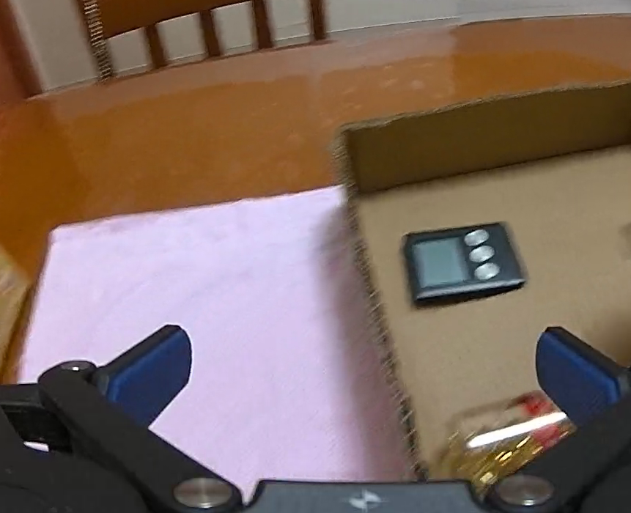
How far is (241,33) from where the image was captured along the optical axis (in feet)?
6.66

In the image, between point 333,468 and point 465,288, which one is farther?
point 465,288

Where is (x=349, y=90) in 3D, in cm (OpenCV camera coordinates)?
(3.2, -15.8, 50.4)

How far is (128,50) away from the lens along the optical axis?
6.116ft

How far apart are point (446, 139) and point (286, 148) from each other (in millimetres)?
145

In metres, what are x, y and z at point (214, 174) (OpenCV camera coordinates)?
(-0.084, -0.067, 0.441)

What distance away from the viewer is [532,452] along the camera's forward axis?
208 mm

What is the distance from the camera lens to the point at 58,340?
0.35 metres

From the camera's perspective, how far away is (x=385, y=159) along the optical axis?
368 mm

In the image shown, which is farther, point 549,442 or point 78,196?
point 78,196

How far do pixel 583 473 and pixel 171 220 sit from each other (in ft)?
1.25

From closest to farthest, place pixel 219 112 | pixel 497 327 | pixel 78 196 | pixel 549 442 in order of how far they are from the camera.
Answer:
pixel 549 442 → pixel 497 327 → pixel 78 196 → pixel 219 112

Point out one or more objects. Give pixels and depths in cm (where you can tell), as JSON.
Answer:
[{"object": "pink cloth", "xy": [208, 281], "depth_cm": 36.5}, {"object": "cardboard box", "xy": [371, 259]}, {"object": "capsule bottle", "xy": [506, 434], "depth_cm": 21.6}, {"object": "black timer", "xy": [462, 264], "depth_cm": 31.9}]

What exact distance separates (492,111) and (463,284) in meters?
0.13

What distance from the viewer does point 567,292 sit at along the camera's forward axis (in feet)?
1.00

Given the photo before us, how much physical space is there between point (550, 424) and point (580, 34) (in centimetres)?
50.9

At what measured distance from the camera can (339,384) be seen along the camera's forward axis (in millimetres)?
303

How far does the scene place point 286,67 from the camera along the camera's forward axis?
54.6 cm
